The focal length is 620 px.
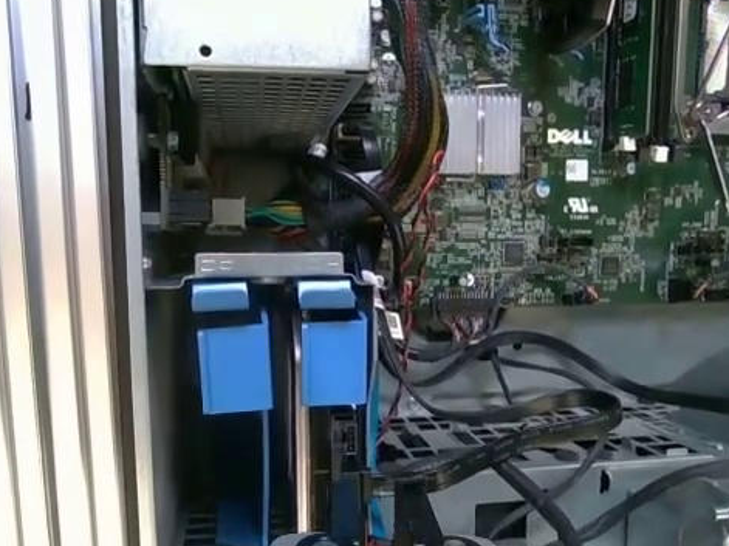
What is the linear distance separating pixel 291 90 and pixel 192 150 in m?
0.040

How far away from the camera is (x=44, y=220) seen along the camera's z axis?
304 mm

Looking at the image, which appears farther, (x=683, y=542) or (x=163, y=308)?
(x=683, y=542)

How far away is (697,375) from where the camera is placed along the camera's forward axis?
0.316 meters

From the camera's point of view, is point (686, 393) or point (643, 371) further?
point (643, 371)

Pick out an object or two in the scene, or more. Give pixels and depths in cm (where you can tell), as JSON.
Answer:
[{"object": "black wire", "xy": [513, 443]}, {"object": "disk", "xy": [336, 452], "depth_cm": 19.2}]

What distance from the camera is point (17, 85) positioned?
0.299m

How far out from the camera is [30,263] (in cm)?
30.2

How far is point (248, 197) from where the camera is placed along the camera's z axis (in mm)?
309

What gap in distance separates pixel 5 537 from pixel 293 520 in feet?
0.672

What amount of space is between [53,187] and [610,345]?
323 mm

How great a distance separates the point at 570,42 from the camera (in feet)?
0.965

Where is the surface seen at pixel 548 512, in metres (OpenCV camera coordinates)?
(0.080, 0.104, 0.264)

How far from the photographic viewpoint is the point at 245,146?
0.972 ft

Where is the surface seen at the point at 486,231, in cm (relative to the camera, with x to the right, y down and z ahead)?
(6.5, -2.2, 33.7)

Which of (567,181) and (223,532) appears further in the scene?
(567,181)

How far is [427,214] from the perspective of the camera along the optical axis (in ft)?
1.076

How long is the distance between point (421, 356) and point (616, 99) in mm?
171
